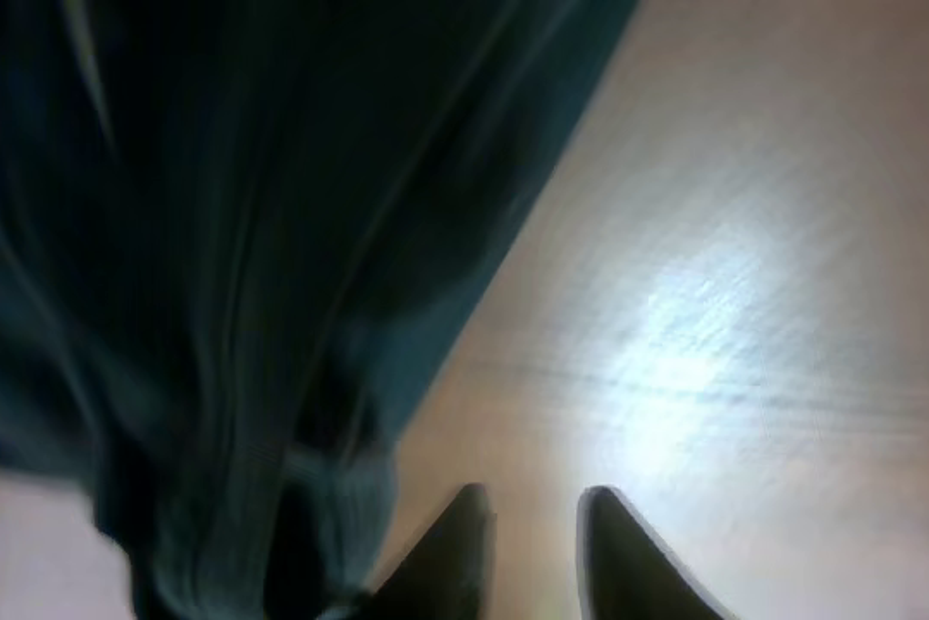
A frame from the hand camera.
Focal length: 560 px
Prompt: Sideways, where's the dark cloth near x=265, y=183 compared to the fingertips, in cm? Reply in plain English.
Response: The side-to-side move that centers the gripper on the dark cloth near x=265, y=183 is 6.1 centimetres to the left.

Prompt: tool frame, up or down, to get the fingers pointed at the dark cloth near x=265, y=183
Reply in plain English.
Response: In the tool frame, pointing straight at the dark cloth near x=265, y=183 requires the gripper to move up.

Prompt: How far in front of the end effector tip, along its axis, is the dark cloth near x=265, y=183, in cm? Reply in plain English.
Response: Only counting the approach direction, the dark cloth near x=265, y=183 is forward of the fingertip plane by 5.4 centimetres.

